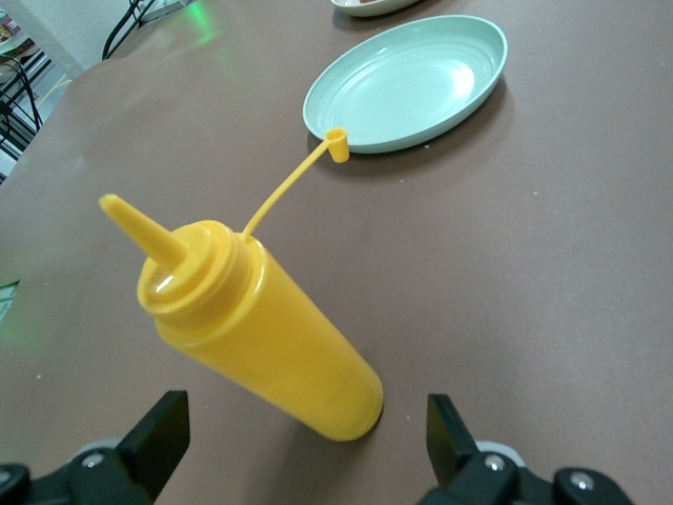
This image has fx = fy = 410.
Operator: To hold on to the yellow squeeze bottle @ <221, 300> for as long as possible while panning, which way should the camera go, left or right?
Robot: left
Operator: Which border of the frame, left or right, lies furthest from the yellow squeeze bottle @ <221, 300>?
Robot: right
